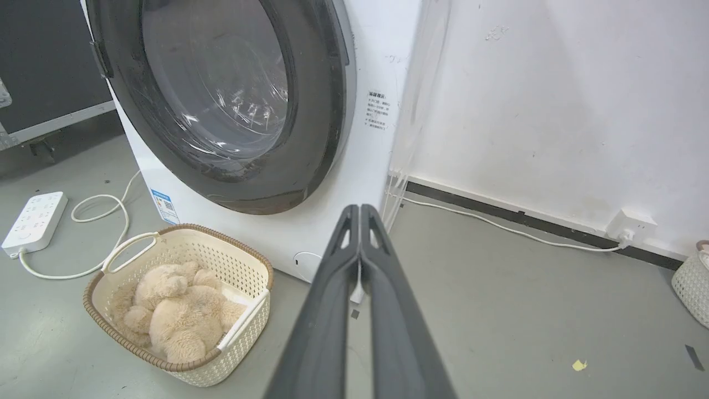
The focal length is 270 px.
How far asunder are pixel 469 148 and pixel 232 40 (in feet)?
2.371

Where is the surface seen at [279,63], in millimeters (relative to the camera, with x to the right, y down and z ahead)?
(-109, -198, 406)

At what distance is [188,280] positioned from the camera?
0.551m

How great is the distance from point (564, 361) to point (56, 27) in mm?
1763

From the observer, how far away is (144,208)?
845 mm

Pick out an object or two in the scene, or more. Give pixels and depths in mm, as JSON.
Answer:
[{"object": "white wall", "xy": [525, 110], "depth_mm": 754}, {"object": "socket", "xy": [631, 225], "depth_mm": 771}]

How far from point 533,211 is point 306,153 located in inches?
33.13

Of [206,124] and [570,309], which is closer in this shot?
[206,124]

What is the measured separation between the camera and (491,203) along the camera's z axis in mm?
928

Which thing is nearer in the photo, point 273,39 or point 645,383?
point 273,39

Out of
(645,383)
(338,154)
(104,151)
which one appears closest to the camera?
(338,154)

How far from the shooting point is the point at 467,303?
2.227ft

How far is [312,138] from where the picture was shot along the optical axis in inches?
14.78

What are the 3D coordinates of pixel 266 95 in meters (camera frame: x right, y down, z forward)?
(-0.144, -0.168, 0.453)

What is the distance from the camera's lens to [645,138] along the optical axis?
681 millimetres

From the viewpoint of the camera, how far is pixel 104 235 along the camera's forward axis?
2.434 feet

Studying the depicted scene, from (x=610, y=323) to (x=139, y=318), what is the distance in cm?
106.2

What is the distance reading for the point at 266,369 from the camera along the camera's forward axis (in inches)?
20.41
